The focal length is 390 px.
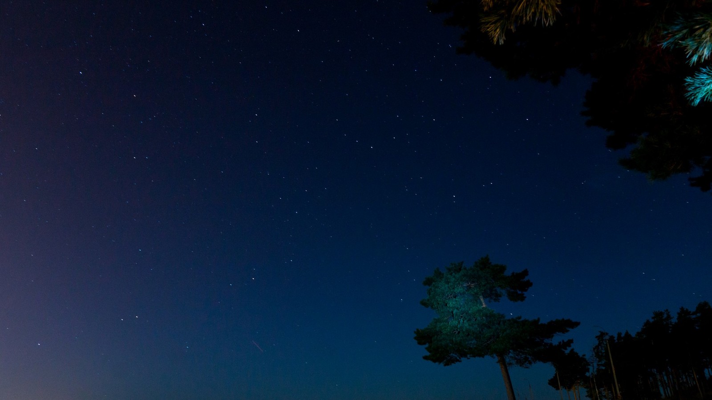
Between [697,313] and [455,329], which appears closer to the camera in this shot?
[455,329]

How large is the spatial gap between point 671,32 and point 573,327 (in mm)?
22999

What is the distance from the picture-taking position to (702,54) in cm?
283

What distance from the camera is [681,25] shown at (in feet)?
9.60

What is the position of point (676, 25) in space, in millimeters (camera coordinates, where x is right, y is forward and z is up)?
(2414, 2961, 1319)

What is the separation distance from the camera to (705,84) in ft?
10.4

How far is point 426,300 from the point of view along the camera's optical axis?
24891mm

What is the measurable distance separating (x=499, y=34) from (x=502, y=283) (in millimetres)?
21849

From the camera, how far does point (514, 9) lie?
9.77 feet

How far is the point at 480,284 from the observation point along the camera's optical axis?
906 inches

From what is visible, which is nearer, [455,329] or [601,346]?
[455,329]

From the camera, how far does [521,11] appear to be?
2.93 m

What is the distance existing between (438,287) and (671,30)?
21.8 metres

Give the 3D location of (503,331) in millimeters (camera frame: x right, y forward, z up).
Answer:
(7773, 20719, -6952)

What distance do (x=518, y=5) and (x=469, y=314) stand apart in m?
21.4

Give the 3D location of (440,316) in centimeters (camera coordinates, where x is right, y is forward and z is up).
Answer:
(496, 2311, -684)

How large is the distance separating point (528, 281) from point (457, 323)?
208 inches

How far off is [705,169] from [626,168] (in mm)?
1048

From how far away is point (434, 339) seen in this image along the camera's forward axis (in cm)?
2245

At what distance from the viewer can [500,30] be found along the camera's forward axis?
3193 mm
